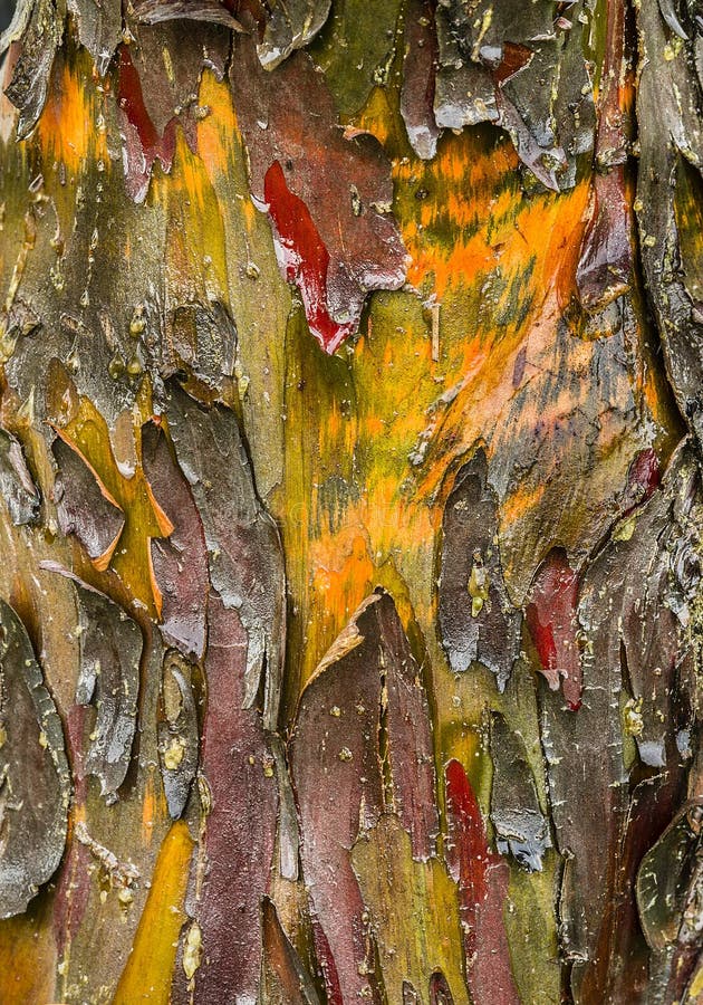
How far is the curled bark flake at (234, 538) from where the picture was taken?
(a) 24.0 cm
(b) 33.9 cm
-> b
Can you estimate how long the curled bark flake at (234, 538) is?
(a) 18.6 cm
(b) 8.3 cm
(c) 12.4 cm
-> b
